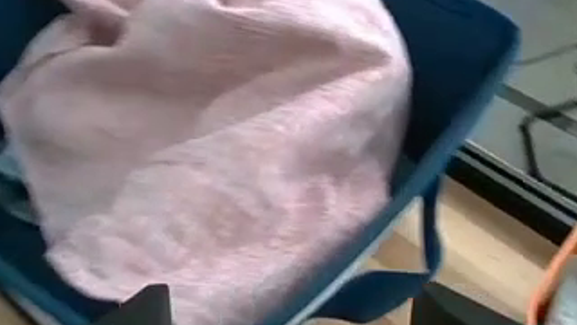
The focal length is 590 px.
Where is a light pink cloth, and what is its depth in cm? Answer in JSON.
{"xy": [201, 102], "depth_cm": 29.1}
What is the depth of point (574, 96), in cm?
184.4
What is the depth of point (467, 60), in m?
0.335
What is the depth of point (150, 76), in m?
0.294
